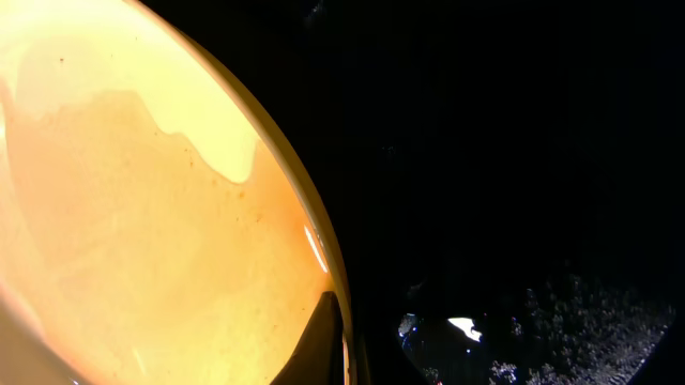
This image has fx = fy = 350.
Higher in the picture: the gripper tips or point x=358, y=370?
the gripper tips
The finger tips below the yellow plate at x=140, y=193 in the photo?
yes
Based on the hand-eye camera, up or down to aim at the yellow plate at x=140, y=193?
up
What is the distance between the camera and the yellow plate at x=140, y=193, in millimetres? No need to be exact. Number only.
109
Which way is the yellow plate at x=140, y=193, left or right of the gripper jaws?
left
